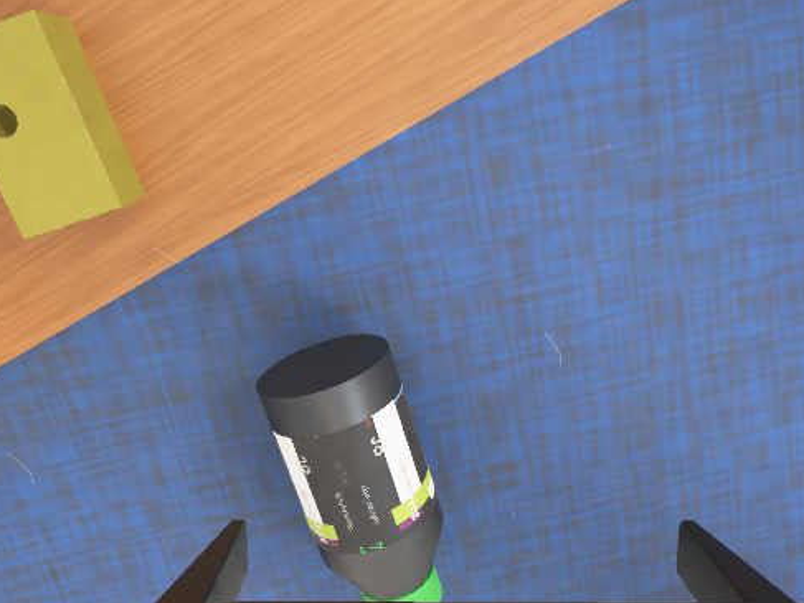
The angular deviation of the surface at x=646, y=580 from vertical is 90 degrees.
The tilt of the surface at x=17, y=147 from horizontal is 0 degrees.
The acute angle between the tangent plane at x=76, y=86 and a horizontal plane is 89 degrees.
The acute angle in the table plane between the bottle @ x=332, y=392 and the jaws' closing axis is 74 degrees.
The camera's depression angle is 73 degrees.
